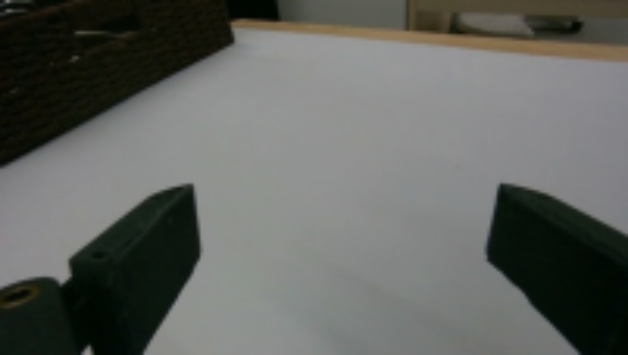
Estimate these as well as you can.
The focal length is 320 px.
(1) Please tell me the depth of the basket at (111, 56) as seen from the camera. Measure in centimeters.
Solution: 39.6cm
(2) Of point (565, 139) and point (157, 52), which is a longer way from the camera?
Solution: point (157, 52)
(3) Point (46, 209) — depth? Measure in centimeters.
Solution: 28.3cm
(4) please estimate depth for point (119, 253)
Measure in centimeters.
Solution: 6.2cm
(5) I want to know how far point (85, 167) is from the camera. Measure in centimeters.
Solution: 32.3cm
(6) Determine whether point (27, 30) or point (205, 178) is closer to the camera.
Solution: point (205, 178)
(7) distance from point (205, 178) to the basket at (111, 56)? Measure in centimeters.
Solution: 24.4cm
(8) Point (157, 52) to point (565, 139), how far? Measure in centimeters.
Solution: 47.6cm
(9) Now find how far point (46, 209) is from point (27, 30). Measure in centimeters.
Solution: 19.6cm
